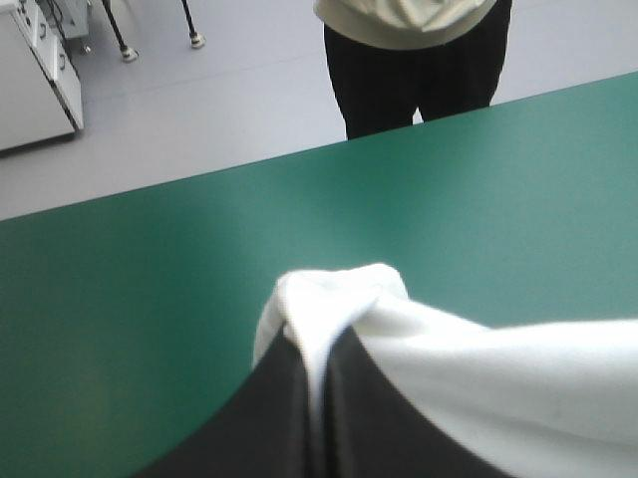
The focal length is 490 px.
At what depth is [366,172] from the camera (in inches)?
27.88

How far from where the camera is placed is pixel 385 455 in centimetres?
6.3

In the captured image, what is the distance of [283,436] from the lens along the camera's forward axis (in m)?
0.067

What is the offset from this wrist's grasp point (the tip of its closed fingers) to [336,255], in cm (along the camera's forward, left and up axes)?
(49.0, -2.5, -1.9)

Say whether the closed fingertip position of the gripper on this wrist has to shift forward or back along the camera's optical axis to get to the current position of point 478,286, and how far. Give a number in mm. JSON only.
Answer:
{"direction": "forward", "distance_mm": 442}

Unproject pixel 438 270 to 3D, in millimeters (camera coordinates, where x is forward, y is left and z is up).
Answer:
(581, -145, -66)

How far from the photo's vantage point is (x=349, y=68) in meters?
0.966

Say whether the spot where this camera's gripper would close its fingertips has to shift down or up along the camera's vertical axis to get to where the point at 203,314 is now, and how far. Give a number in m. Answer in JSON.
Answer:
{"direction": "down", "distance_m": 0.084}

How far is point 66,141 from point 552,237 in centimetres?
214.7

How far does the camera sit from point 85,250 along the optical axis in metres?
0.654

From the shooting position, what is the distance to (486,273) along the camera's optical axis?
57.2cm

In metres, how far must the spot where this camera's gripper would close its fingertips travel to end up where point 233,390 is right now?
0.420

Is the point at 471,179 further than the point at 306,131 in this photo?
No

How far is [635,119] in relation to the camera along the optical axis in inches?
28.82

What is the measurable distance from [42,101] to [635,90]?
2.107 meters

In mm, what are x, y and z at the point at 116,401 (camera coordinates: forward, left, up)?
(507, 202, -191)

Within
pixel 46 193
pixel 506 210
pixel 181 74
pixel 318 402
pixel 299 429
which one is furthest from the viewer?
pixel 181 74

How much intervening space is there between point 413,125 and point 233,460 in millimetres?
748

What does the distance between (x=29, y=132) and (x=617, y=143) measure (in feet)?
7.262

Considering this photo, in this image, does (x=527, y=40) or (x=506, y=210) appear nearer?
(x=506, y=210)

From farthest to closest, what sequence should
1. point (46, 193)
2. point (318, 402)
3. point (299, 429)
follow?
1. point (46, 193)
2. point (318, 402)
3. point (299, 429)

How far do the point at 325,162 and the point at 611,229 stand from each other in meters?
0.378

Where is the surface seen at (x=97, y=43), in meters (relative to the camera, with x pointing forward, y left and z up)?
(2.793, 1.221, 0.963)

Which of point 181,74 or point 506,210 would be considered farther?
point 181,74

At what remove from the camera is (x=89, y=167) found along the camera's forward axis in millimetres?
2061

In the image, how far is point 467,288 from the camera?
1.842 feet

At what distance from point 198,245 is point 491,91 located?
2.443 feet
